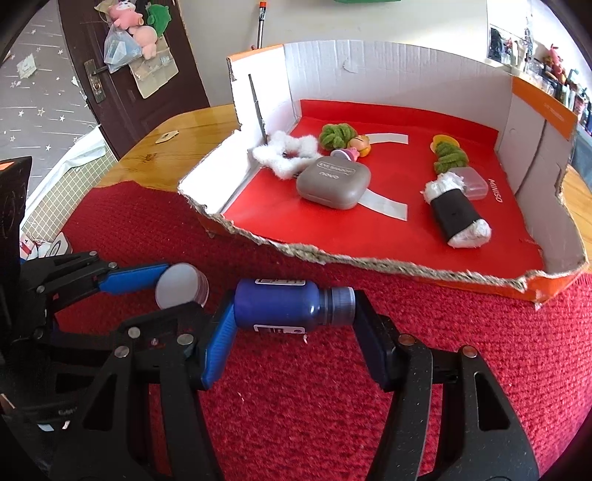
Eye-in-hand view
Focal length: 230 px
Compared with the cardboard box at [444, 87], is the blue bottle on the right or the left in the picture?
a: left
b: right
a
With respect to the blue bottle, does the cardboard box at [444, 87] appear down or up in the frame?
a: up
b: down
a
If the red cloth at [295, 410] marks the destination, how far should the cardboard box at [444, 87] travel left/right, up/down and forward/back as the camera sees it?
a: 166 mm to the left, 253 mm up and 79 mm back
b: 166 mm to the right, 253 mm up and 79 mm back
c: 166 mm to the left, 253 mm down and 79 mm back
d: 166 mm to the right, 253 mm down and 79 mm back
c
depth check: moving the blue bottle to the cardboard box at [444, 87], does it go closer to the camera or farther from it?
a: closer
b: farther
b
